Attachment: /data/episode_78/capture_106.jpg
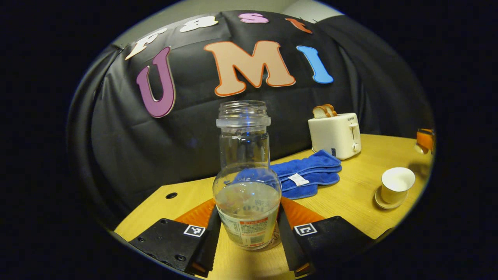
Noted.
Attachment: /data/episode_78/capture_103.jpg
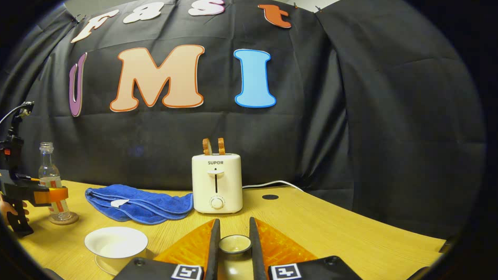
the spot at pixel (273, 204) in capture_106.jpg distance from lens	88 millimeters
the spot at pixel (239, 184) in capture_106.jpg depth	88 millimeters
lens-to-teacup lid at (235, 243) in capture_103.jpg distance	102 millimeters
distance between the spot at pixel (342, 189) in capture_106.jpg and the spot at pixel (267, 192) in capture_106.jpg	239 millimeters
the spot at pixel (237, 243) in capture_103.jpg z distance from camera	101 millimeters
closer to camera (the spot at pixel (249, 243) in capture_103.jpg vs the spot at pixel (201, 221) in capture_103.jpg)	the spot at pixel (249, 243) in capture_103.jpg
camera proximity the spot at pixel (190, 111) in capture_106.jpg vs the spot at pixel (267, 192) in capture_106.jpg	the spot at pixel (267, 192) in capture_106.jpg
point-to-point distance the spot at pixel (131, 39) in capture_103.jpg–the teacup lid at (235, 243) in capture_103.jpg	900 millimeters
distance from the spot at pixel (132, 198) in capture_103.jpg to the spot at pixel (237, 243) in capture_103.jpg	420 millimeters
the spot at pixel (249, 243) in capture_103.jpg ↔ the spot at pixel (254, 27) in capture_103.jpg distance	942 millimeters
